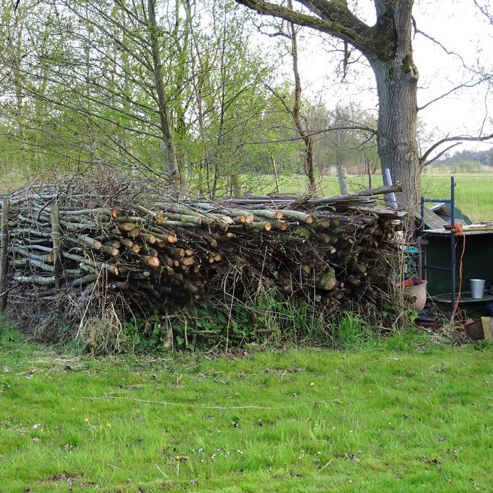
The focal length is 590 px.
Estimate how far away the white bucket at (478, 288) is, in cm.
885.2
